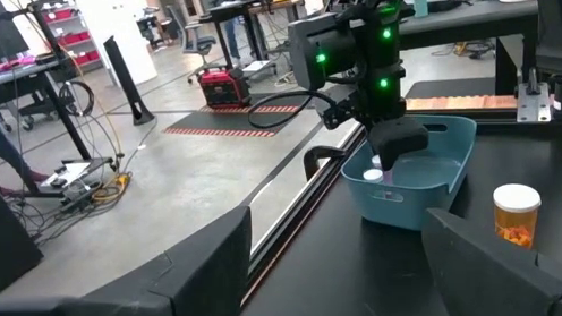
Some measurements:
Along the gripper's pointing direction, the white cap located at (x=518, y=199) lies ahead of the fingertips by 0.259 metres.
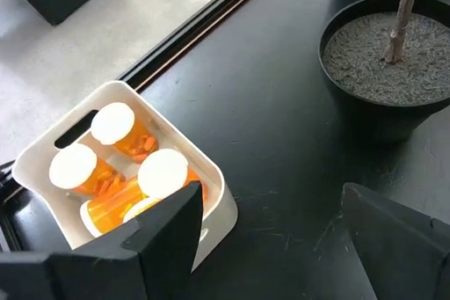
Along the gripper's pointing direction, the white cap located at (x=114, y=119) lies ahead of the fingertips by 0.190 metres.
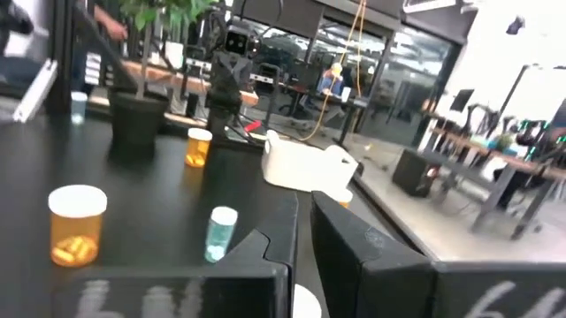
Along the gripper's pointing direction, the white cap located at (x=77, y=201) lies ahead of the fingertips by 0.142 metres.
